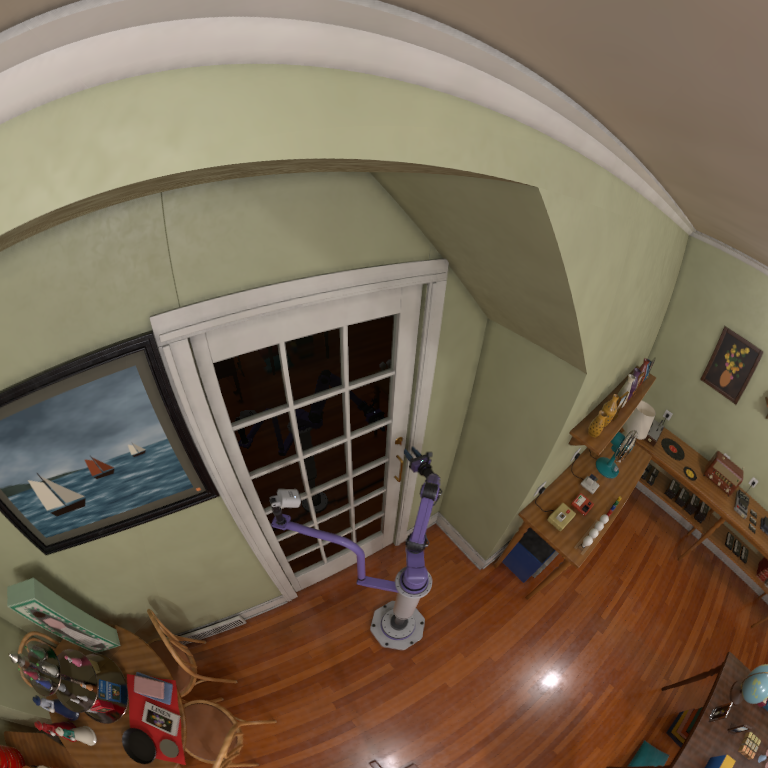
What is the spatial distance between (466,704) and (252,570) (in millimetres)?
1629

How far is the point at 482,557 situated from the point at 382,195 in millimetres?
2390

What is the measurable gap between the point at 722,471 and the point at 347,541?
3.095m

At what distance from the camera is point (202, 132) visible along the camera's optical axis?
19.8cm

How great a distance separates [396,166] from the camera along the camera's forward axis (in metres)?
0.435

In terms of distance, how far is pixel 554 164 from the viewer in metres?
0.457

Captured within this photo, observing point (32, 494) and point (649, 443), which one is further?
point (649, 443)

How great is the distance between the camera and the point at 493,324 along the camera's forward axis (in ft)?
5.008

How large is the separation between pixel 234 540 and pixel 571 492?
6.680ft

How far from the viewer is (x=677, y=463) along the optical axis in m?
2.001

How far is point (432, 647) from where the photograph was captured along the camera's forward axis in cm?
170.6

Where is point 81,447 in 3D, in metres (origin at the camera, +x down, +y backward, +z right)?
(0.198, -0.704, -0.945)

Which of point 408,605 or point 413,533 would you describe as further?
point 408,605

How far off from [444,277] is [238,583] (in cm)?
192.2

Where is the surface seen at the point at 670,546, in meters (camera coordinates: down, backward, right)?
(1.622, -2.101, 2.859)

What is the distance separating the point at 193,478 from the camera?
1025 mm

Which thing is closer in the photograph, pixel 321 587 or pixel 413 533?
pixel 413 533

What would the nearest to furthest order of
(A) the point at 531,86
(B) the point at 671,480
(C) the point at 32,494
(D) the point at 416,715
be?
(A) the point at 531,86 → (C) the point at 32,494 → (D) the point at 416,715 → (B) the point at 671,480

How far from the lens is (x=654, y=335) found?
7.031ft

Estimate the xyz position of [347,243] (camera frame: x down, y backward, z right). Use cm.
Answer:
(-43.0, -94.1, -11.2)

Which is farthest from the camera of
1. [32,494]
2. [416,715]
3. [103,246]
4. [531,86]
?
[416,715]

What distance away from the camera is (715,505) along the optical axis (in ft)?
5.223

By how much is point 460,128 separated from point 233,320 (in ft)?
2.440
